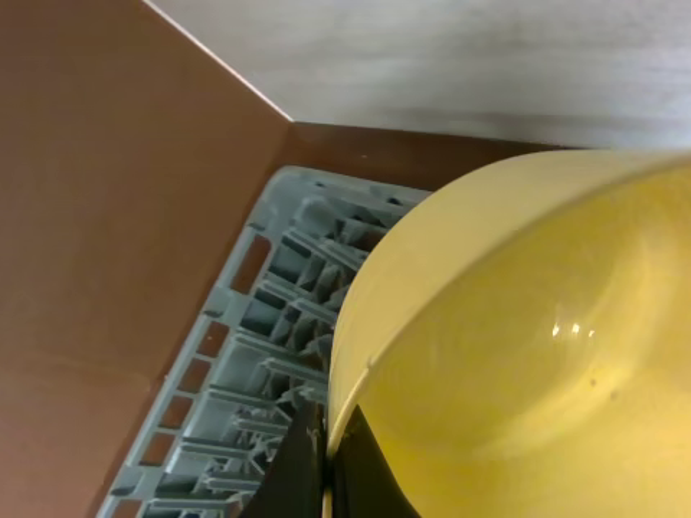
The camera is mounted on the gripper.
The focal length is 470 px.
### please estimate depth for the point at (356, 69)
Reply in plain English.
The depth of the point at (356, 69) is 44.1 cm.

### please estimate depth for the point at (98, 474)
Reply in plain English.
The depth of the point at (98, 474) is 61.7 cm.

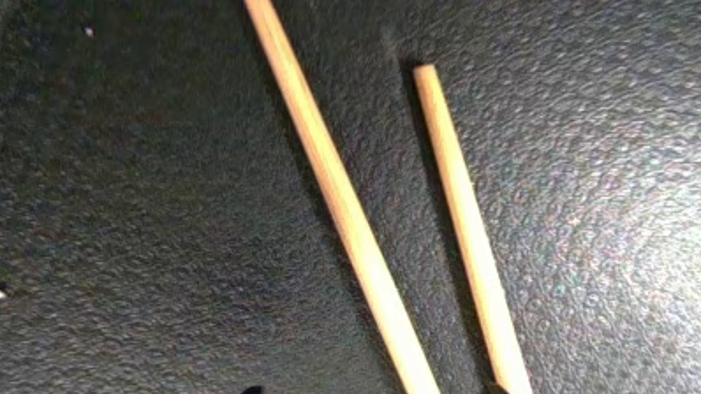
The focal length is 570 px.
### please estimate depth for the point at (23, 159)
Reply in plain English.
The depth of the point at (23, 159) is 11.6 cm.

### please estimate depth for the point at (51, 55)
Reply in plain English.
The depth of the point at (51, 55) is 11.3 cm.

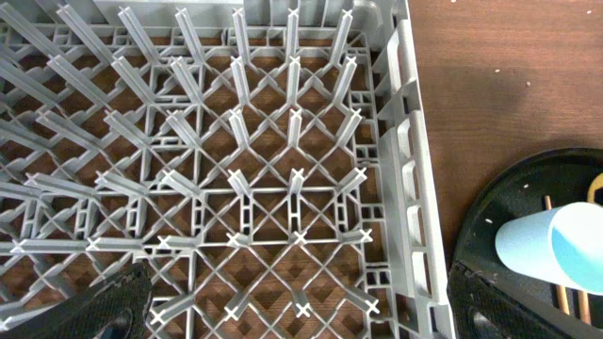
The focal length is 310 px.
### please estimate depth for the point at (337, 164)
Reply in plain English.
The depth of the point at (337, 164) is 34.8 cm.

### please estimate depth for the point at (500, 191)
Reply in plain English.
The depth of the point at (500, 191) is 35.8 cm.

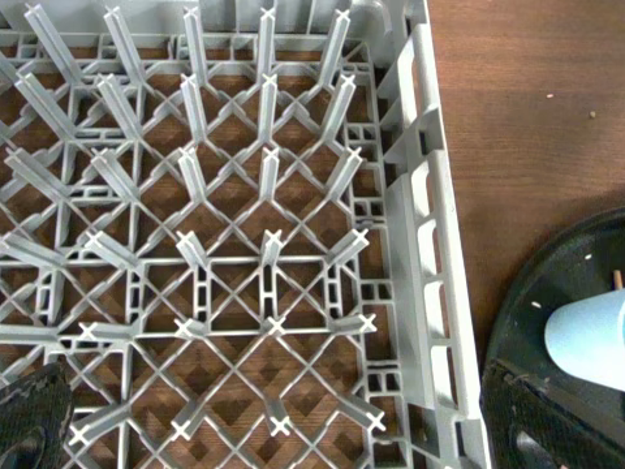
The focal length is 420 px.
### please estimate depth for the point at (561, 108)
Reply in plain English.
The depth of the point at (561, 108) is 42.4 cm.

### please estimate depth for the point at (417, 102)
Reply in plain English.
The depth of the point at (417, 102) is 31.5 cm.

